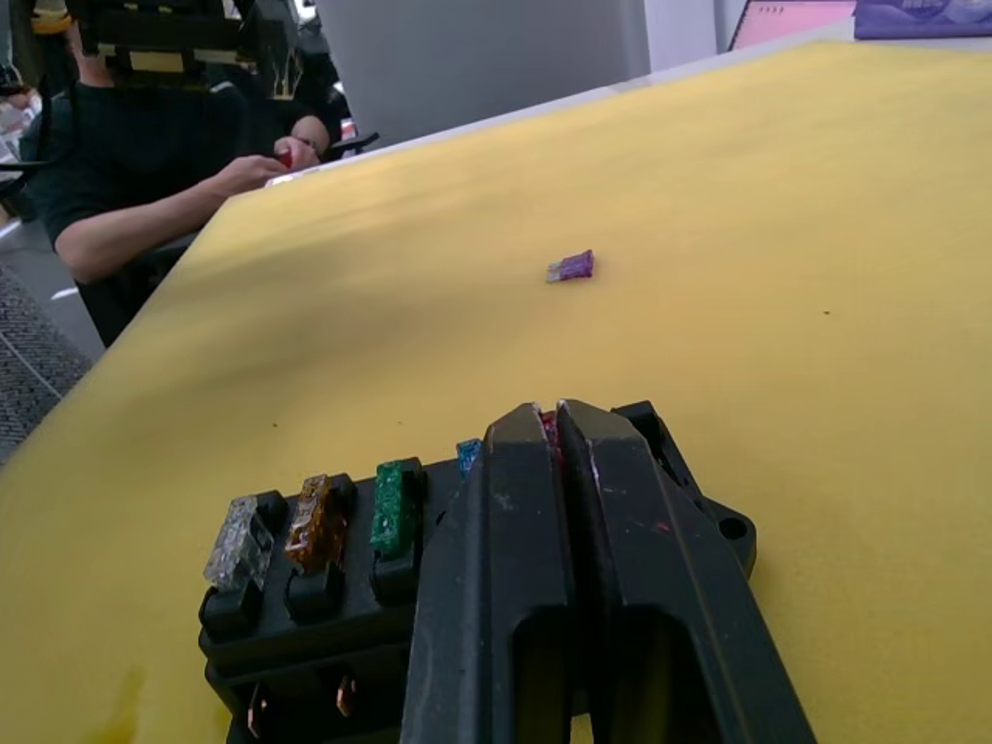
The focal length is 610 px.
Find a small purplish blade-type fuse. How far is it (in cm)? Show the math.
Pixel: (242, 549)
Opposite edges: (219, 536), (269, 556)
Apparent size = √((269 - 219)² + (556 - 536)²) = 54 px
Physical size ≈ 1.1 cm
Distance = focal length · physical size / apparent size = 610 · 1.1 / 54 = 12.4 cm
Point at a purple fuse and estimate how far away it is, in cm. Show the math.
Pixel: (574, 267)
Opposite edges: (547, 269), (592, 262)
Apparent size = √((592 - 547)² + (269 - 262)²) = 46 px
Physical size ≈ 1.8 cm
Distance = focal length · physical size / apparent size = 610 · 1.8 / 46 = 23.9 cm
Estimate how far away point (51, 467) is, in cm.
20.5
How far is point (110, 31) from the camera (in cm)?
22.7
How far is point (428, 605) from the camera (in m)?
0.061
